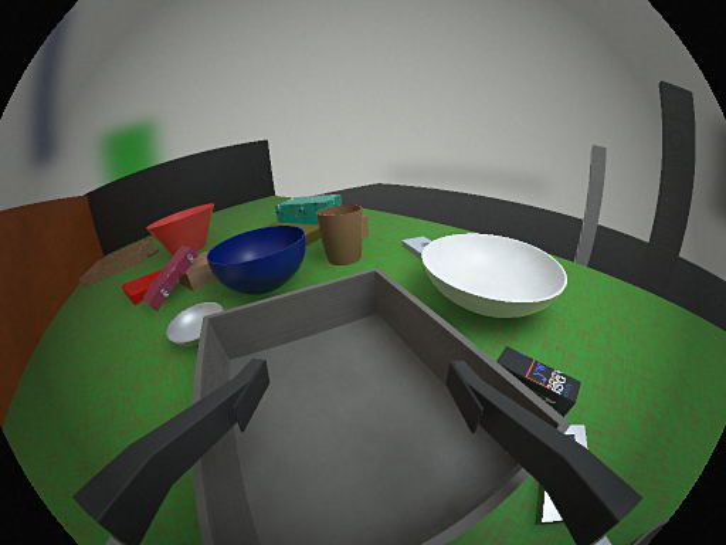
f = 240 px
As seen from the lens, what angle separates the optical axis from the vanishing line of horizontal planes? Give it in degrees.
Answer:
approximately 27°
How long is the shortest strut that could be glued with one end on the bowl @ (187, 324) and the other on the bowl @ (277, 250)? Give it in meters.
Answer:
approximately 0.029 m
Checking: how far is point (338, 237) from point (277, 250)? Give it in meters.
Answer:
approximately 0.122 m
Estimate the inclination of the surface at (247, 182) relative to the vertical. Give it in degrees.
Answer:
approximately 0°
